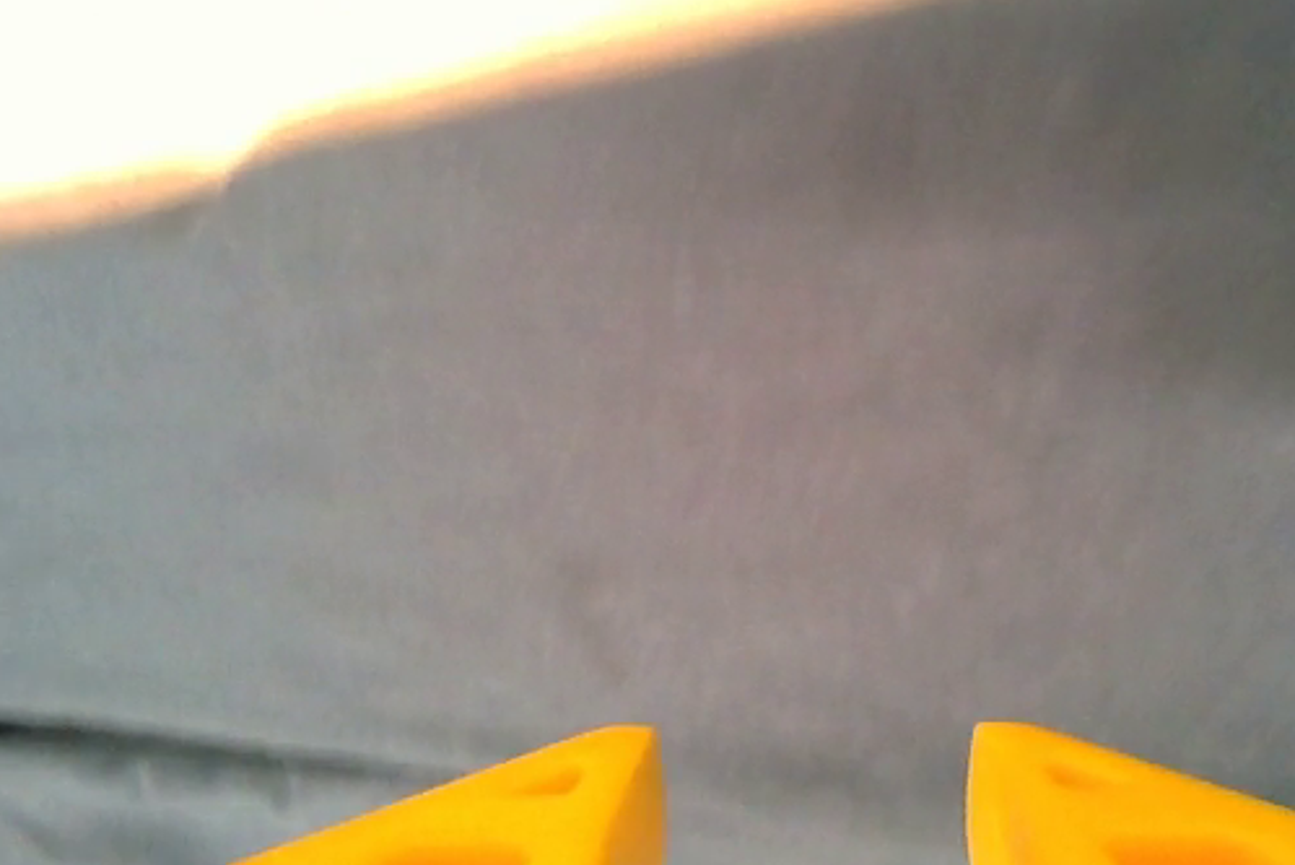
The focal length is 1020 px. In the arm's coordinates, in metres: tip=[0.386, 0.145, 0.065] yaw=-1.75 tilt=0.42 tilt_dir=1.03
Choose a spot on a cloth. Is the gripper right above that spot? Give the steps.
Cloth: pixel (886, 442)
Spot straight below the gripper: (957, 539)
Gap right in the image ≈ -0.010 m
Gap up in the image ≈ 0.014 m
Image right, in the arm's axes = (cos(yaw), sin(yaw)) = (cos(-1.75), sin(-1.75)) = (-0.178, -0.984)
Image up, in the arm's axes = (-sin(yaw), cos(yaw)) = (0.984, -0.178)
Move = gap right · image right + gap up · image up = -0.010 · (-0.178, -0.984) + 0.014 · (0.984, -0.178) = (0.016, 0.007) m
New position = tip + move = (0.386, 0.145) + (0.016, 0.007) = (0.402, 0.152) m
Length of the move = √(0.016² + 0.007²) = 0.017 m
Lined up (within 0.02 m)? 0.017 < 0.02, so yes
